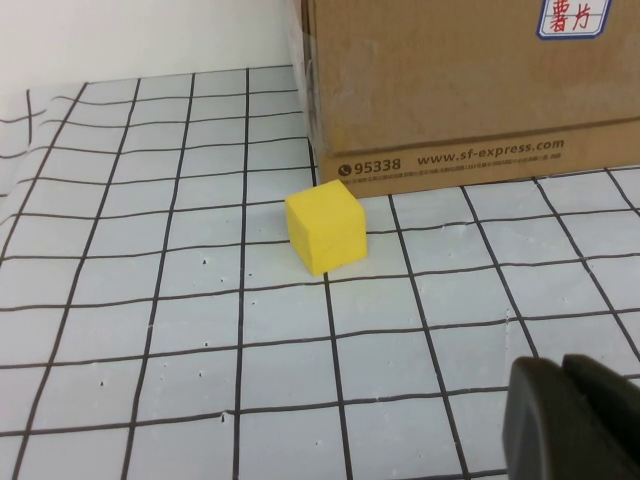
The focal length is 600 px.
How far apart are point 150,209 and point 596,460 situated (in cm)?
37.5

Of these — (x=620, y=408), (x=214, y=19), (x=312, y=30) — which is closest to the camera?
(x=620, y=408)

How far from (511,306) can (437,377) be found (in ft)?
0.210

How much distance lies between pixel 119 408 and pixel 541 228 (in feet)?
0.862

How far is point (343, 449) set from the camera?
27.0 centimetres

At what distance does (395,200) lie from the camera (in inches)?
15.95

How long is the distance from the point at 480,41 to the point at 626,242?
147 millimetres

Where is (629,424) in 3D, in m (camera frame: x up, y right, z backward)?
(-0.025, 0.045, -0.087)

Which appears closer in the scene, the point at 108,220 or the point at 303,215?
the point at 303,215

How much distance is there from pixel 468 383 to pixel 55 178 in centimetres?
33.1

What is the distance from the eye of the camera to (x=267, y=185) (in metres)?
0.431

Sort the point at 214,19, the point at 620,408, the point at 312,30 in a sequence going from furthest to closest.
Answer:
the point at 214,19 → the point at 312,30 → the point at 620,408

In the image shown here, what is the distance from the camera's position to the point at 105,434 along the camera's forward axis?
0.285m

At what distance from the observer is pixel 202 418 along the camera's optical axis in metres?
0.288

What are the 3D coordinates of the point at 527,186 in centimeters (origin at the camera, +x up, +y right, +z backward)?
(4.1, 14.1, -40.6)

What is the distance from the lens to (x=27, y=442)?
28.4 cm

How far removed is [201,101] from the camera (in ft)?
1.753

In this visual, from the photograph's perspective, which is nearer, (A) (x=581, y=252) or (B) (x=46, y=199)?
(A) (x=581, y=252)

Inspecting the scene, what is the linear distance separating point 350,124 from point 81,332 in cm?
19.4

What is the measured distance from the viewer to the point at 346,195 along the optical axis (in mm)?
351

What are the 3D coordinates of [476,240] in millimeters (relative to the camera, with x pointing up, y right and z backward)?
(5, 98, -369)

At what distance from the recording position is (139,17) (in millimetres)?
538
